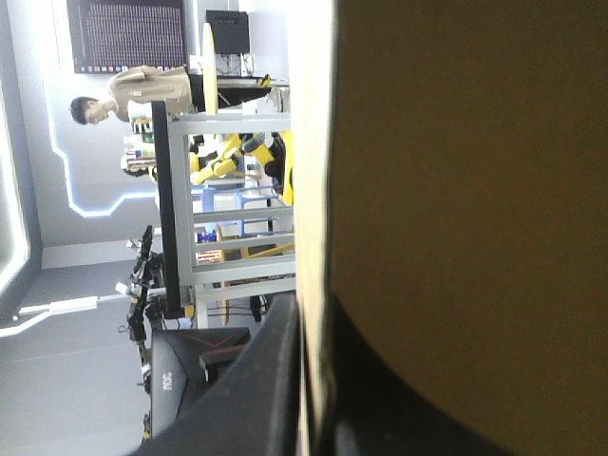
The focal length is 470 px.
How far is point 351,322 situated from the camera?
0.10m

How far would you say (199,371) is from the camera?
134.9 centimetres

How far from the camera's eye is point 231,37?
379.0cm

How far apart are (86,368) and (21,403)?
43.6 centimetres

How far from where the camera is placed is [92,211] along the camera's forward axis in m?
4.82

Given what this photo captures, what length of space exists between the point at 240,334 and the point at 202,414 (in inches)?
59.29

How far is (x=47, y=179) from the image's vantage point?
461.4 centimetres

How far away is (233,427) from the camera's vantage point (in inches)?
2.55

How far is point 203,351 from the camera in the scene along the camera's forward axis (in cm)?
140.9

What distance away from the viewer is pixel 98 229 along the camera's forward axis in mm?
4892

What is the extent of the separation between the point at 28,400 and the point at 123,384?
1.987 ft

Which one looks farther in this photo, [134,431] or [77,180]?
[77,180]

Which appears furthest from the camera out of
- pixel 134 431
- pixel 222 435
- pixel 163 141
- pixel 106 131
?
pixel 106 131

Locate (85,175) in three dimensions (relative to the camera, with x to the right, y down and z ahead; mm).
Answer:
(-2128, -292, 4703)

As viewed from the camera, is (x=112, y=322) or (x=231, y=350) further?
(x=112, y=322)

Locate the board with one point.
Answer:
(476, 189)

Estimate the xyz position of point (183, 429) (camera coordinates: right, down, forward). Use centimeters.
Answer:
(-1.6, 3.1, 6.4)

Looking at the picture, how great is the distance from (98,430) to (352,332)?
11.301 feet
